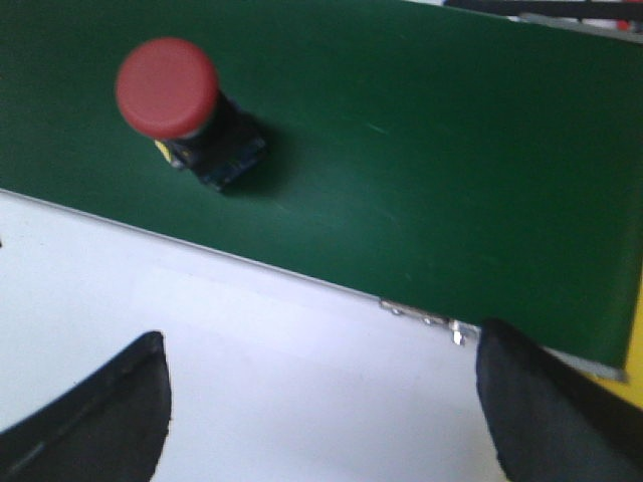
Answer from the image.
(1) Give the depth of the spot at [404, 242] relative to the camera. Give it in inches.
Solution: Roughly 9.3in.
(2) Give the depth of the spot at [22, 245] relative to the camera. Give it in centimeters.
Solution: Close to 33.2cm.
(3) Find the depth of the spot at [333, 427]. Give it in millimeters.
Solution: Approximately 294mm.
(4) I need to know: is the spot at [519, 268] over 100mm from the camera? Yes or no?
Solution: yes
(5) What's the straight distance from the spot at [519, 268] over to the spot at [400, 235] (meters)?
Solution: Best guess: 0.056m.
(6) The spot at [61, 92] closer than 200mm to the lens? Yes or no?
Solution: no
